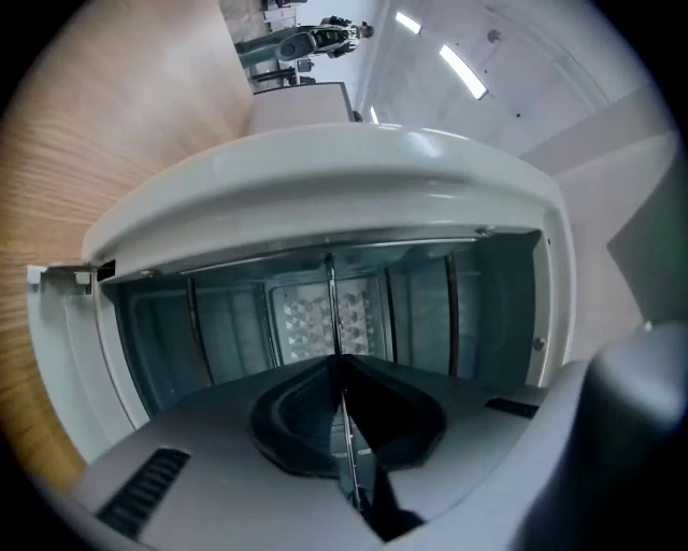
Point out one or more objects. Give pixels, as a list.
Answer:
- wire rack (331, 313)

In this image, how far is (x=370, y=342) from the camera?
25.9cm
